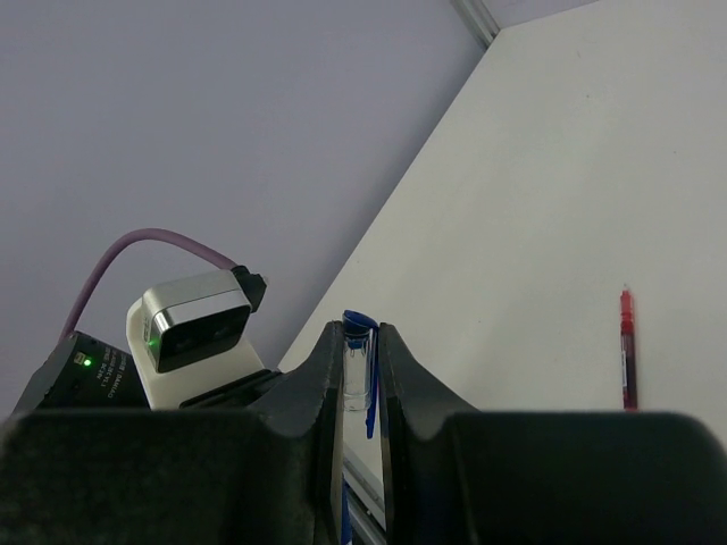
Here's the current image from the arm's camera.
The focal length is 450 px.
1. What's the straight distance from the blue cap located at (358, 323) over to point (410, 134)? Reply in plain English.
As the crow flies, the blue cap located at (358, 323) to point (410, 134) is 69 centimeters.
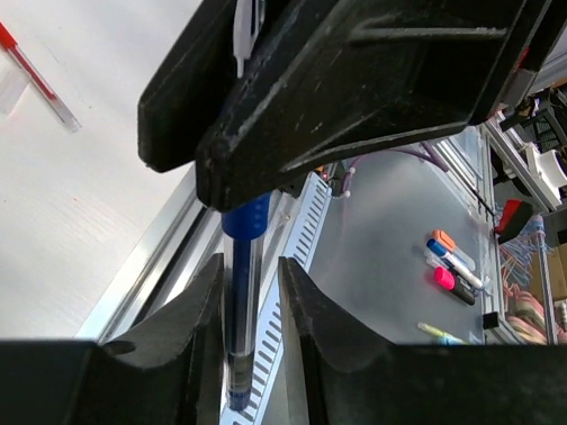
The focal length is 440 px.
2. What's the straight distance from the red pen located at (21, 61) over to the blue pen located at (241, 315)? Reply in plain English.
As the crow flies, the red pen located at (21, 61) to the blue pen located at (241, 315) is 34 centimeters.
